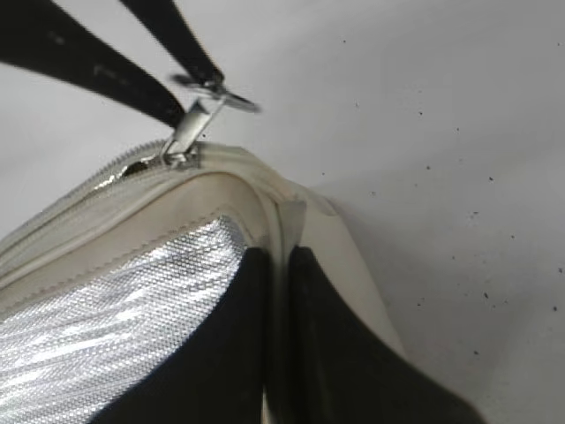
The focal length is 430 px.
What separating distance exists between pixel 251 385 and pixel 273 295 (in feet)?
0.123

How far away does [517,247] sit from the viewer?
21.0 cm

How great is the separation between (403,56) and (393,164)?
59 mm

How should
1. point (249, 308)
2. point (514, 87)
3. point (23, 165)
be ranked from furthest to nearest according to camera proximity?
point (23, 165) > point (514, 87) > point (249, 308)

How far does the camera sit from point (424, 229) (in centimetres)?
22.2

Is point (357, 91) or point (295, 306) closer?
point (295, 306)

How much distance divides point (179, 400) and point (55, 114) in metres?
0.283

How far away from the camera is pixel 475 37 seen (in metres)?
0.226

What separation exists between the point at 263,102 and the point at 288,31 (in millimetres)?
44

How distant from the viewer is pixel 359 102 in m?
0.238

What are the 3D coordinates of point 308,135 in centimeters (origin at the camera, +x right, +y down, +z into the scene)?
(1.4, -3.4, 24.4)

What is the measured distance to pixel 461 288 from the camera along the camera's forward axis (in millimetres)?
215

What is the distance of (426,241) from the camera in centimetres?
22.1

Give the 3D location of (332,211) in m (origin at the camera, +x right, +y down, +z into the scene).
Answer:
(0.026, 0.008, 0.232)

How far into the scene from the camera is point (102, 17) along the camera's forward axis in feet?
0.952

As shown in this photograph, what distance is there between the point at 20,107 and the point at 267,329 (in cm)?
28.5

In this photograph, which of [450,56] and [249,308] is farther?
[450,56]

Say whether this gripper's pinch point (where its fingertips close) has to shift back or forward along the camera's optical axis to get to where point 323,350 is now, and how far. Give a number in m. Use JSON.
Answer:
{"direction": "back", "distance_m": 0.048}

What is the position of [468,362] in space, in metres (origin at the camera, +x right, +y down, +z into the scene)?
(0.088, 0.080, 0.210)

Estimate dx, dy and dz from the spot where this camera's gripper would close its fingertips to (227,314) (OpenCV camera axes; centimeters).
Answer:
(-1.0, -0.2, -3.6)

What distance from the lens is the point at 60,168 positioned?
286mm

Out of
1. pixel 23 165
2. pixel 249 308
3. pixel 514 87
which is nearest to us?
pixel 249 308

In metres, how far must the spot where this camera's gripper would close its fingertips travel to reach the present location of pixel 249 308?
0.034

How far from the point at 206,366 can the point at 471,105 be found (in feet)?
0.662

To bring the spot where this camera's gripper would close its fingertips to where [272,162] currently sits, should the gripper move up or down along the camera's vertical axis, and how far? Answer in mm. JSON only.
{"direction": "up", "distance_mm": 45}

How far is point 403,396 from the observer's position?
60mm

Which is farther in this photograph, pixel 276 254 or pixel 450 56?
pixel 450 56
